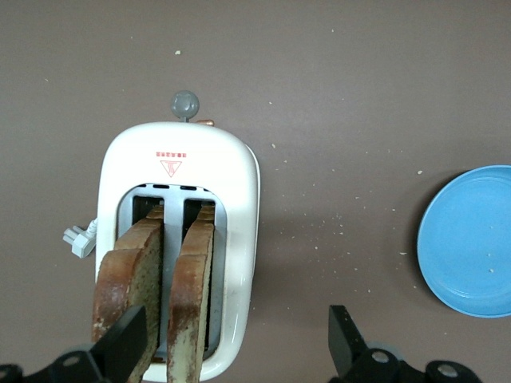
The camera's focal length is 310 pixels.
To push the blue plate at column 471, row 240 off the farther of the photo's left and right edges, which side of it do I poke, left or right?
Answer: Right
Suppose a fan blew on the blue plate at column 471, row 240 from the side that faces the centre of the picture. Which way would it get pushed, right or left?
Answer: Right
